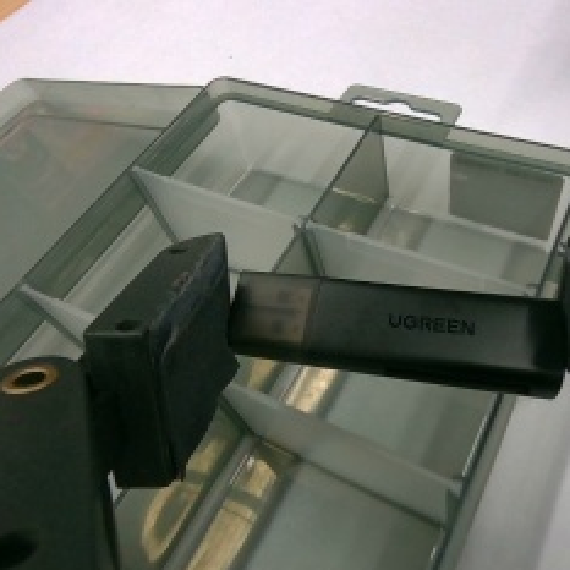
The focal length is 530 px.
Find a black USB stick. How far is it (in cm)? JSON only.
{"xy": [417, 331], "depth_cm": 9.1}
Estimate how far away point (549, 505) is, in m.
0.136
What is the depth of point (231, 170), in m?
0.213
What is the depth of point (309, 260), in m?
0.152
